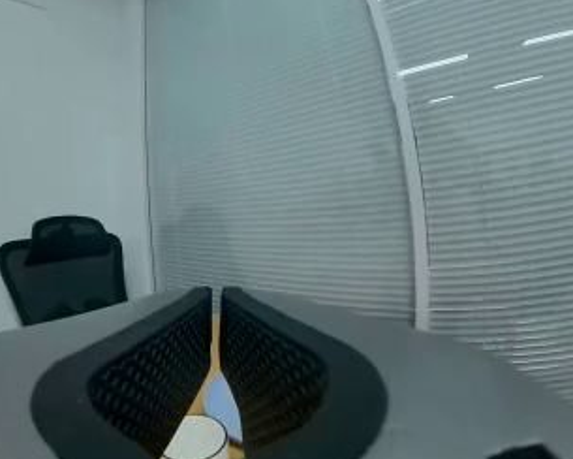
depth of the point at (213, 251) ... 111 cm.
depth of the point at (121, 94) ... 131 cm.
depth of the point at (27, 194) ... 93 cm.
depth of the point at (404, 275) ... 80 cm.
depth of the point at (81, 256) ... 99 cm.
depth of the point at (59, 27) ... 91 cm.
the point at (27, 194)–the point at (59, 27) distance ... 91 cm.
